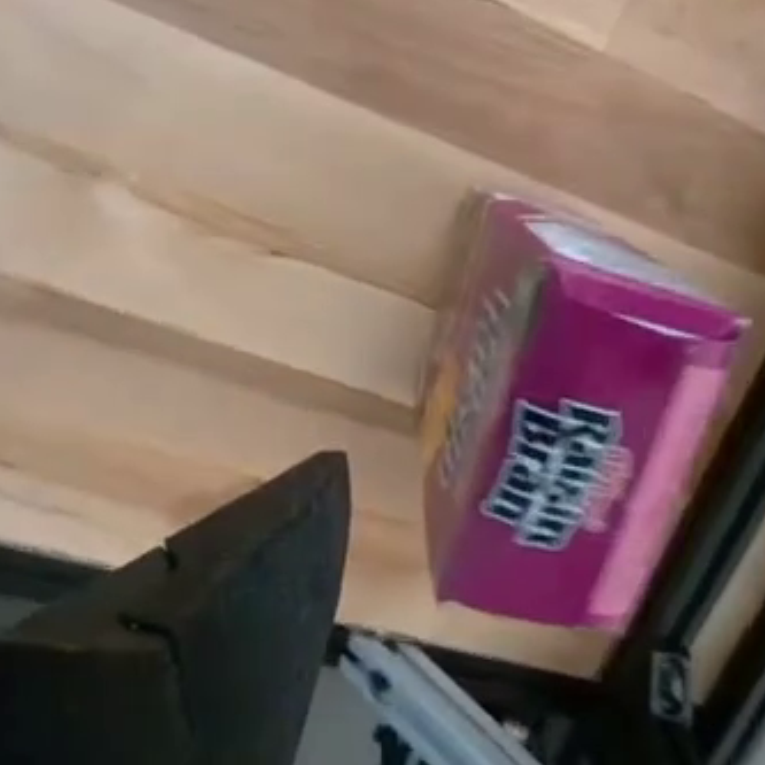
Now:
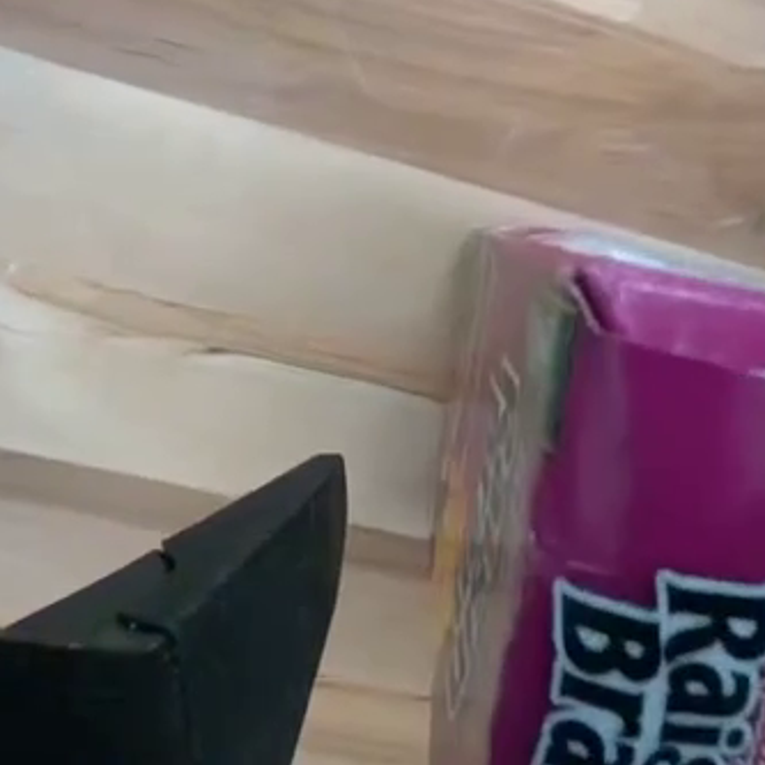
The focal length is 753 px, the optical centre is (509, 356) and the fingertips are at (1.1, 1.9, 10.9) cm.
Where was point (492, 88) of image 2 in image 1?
[499, 87]
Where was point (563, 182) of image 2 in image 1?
[542, 161]
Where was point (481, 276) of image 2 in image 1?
[479, 226]
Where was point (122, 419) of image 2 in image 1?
[203, 296]
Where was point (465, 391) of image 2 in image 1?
[459, 305]
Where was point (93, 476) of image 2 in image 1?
[176, 335]
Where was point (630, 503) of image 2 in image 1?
[557, 367]
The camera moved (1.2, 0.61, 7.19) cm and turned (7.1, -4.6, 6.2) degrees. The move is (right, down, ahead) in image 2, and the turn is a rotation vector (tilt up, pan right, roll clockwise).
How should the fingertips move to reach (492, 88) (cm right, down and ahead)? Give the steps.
In image 1: (499, 87)
Lens distortion: small
Corrected for the turn = (499, 87) rotated by (-7.1, 4.6, -6.2) degrees = (536, 187)
Disparity in y = 187 − 88 = 99 px
Pixels from centre = 187 − 356 = -169 px
Depth = (focal length × move down − pixels from centre × move ahead) ÷ disparity = (753 × 0.61 − (-169) × 7.19) ÷ 99 = (459.33 − (-1215.11)) ÷ 99 = 1674.44 ÷ 99 = 16.9 cm
Right of the camera = (x − centre x) × depth ÷ focal length = (492 − 509) × 16.9 ÷ 753 = -0.4 cm
Down from the camera = (y − centre y) × depth ÷ focal length = (88 − 356) × 16.9 ÷ 753 = -6.0 cm
Offset = (right, down, depth) − fingertips = (-0.4, -6.0, 16.9) − (1.1, 1.9, 10.9) = (-1.5, -7.9, 6.0) cm
Is that point where the fingertips would close? no
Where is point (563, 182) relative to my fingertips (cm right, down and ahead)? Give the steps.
In image 1: (542, 161)
Lens distortion: small
Corrected for the turn = (542, 161) rotated by (-7.1, 4.6, -6.2) degrees = (585, 251)
Disparity in y = 251 − 182 = 69 px
Pixels from centre = 251 − 356 = -105 px
Depth = (focal length × move down − pixels from centre × move ahead) ÷ disparity = (753 × 0.61 − (-105) × 7.19) ÷ 69 = (459.33 − (-754.95)) ÷ 69 = 1214.28 ÷ 69 = 17.6 cm
Right of the camera = (x − centre x) × depth ÷ focal length = (563 − 509) × 17.6 ÷ 753 = 1.3 cm
Down from the camera = (y − centre y) × depth ÷ focal length = (182 − 356) × 17.6 ÷ 753 = -4.1 cm
Offset = (right, down, depth) − fingertips = (1.3, -4.1, 17.6) − (1.1, 1.9, 10.9) = (0.2, -6.0, 6.7) cm
Is that point where the fingertips would close? no
